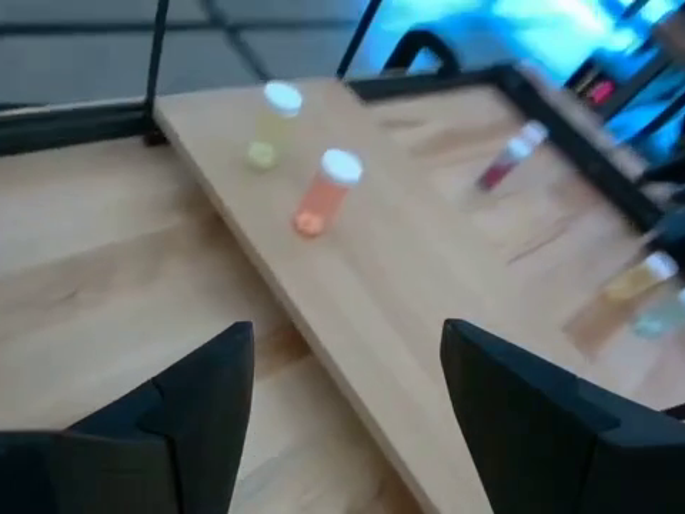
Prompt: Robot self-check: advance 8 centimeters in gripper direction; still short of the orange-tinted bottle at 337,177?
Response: yes

